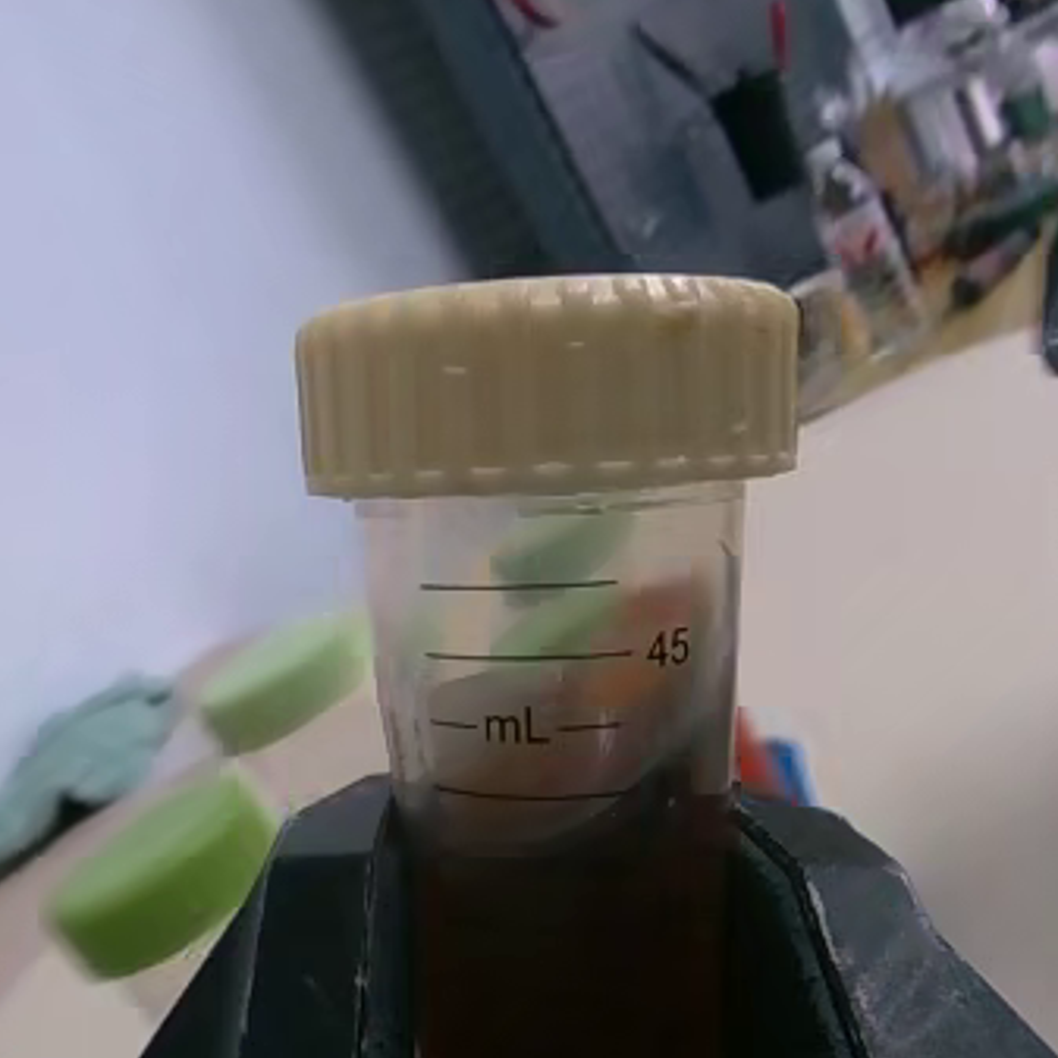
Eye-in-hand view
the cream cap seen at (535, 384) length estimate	3.1 centimeters
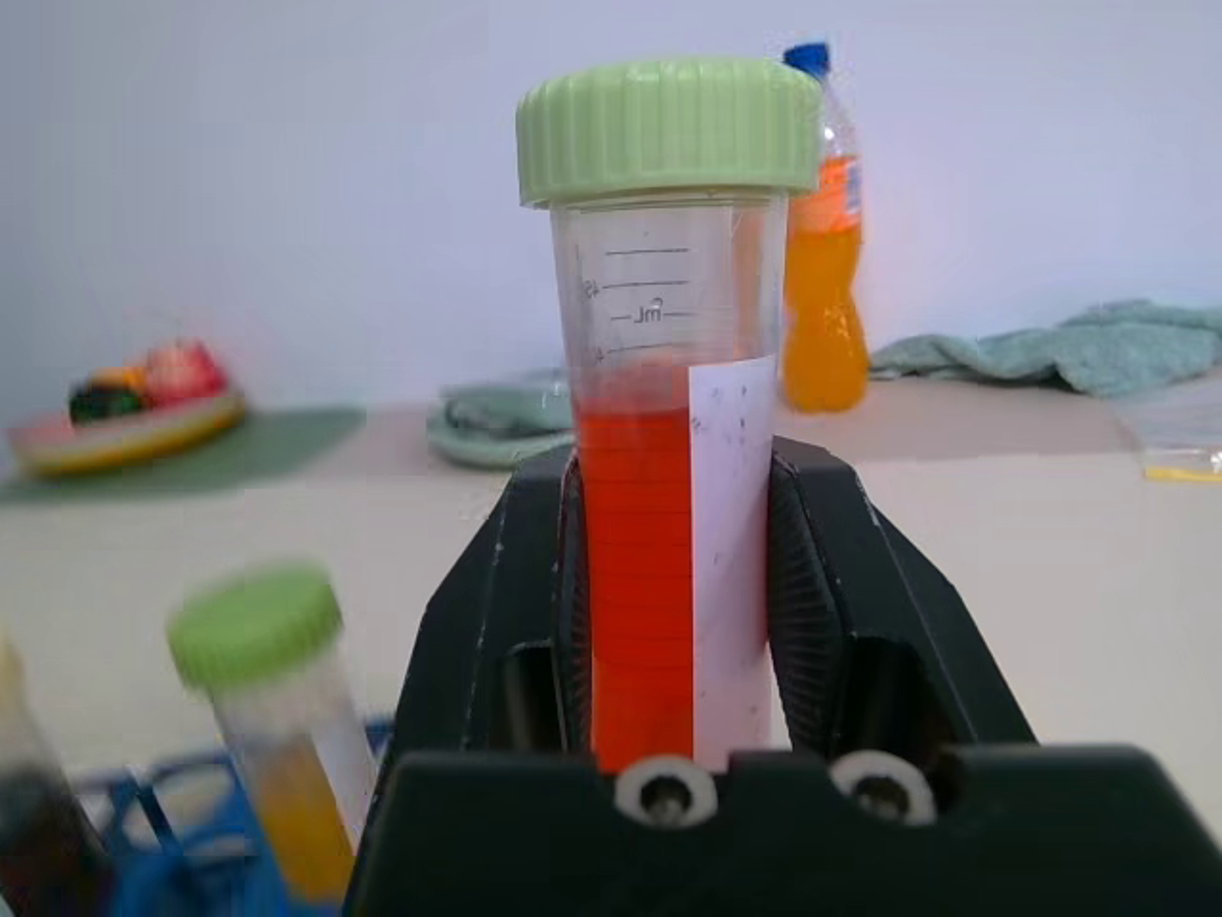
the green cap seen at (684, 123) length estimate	3.1 centimeters
